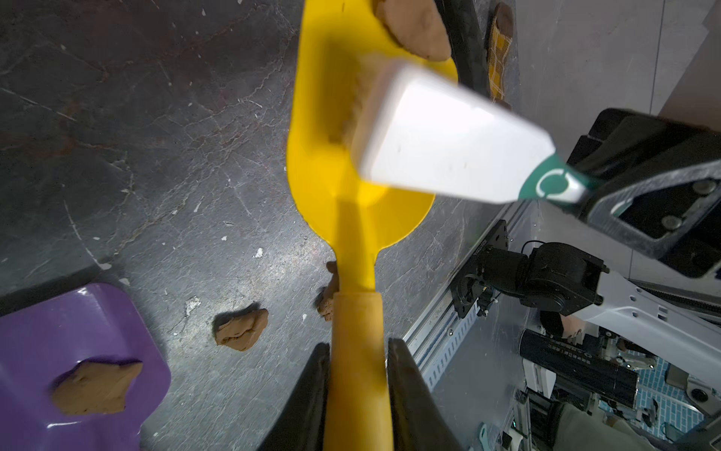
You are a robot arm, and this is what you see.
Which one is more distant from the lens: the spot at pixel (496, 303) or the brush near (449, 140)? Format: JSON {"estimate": "spot at pixel (496, 303)"}
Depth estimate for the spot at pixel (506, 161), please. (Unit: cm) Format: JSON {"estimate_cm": 9.6}
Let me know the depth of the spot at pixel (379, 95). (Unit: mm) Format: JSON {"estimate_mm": 66}
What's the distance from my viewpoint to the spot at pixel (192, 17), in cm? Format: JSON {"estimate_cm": 15.3}
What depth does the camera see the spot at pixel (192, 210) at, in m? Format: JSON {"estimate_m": 0.163}
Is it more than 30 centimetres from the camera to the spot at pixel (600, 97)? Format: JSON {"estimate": true}
